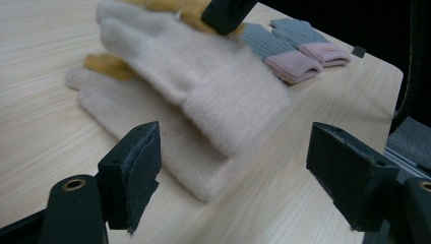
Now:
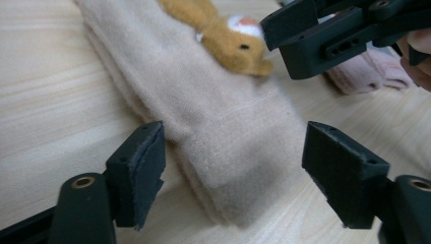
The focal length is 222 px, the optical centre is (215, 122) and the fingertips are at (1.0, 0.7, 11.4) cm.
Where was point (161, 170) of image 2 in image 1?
[156, 171]
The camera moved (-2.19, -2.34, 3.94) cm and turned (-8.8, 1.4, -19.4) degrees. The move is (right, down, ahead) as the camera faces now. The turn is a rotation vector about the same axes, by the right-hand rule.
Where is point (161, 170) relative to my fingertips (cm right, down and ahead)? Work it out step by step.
In image 1: (156, 171)
Lens distortion: small
With the camera's turn undone = (156, 171) rotated by (8.8, -1.4, 19.4) degrees = (144, 114)
Disparity in y = 114 - 170 = -56 px
Pixels from centre = 114 - 122 = -8 px
Depth = (focal length * move down - pixels from centre * move ahead) / disparity = (222 * (-2.34) - (-8) * 3.94) / (-56) = (-519.48 - (-31.52)) / (-56) = -487.96 / (-56) = 8.7 cm
Right of the camera = (x - centre x) * depth / focal length = (161 - 215) * 8.7 / 222 = -2.1 cm
Down from the camera = (y - centre y) * depth / focal length = (170 - 122) * 8.7 / 222 = 1.9 cm
From the fingertips = (right, down, depth) - fingertips = (-2.1, 1.9, 8.7) - (1.0, 0.7, 11.4) = (-3.1, 1.2, -2.7) cm
Between the fingers? maybe
